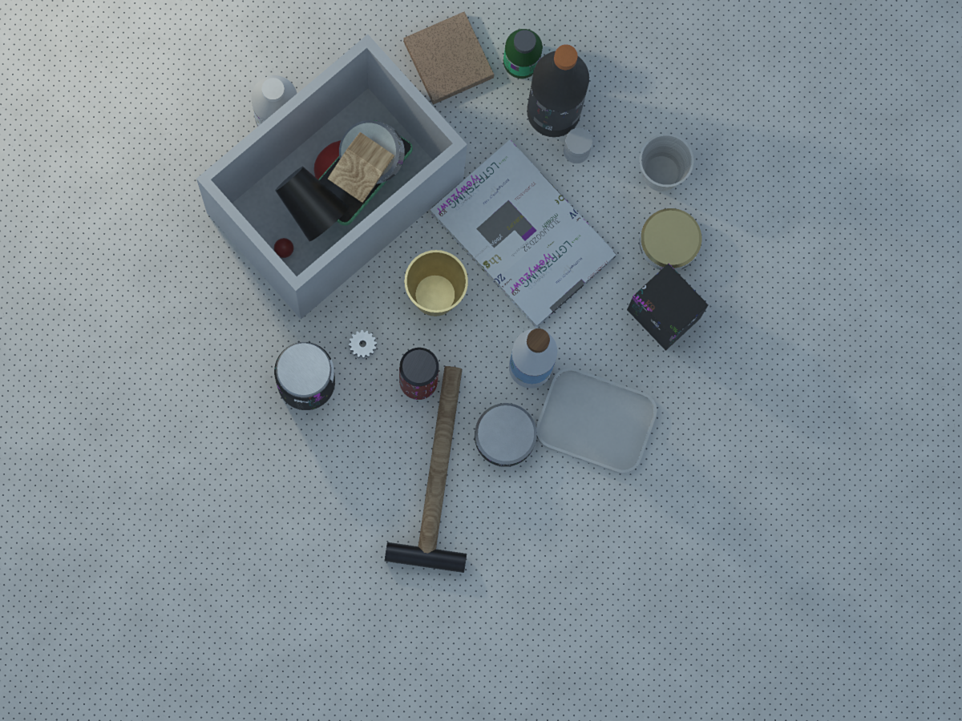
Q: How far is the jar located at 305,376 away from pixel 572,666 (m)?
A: They're about 0.5 m apart.
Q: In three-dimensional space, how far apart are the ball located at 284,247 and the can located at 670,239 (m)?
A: They're about 0.5 m apart.
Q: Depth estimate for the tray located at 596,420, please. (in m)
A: The tray located at 596,420 sits about 4.1 m away.
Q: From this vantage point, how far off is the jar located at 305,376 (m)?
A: Close to 4.0 m.
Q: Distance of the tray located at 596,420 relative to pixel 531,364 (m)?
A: Just about 0.2 m.
